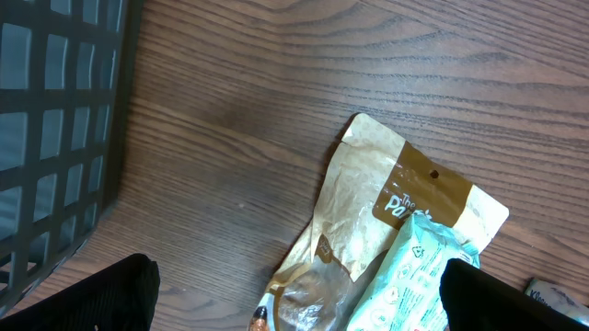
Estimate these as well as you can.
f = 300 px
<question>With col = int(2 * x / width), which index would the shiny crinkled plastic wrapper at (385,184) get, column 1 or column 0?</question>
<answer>column 1</answer>
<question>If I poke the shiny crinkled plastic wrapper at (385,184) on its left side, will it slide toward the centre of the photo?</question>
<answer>no</answer>
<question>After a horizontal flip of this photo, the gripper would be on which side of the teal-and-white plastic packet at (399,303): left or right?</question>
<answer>right</answer>
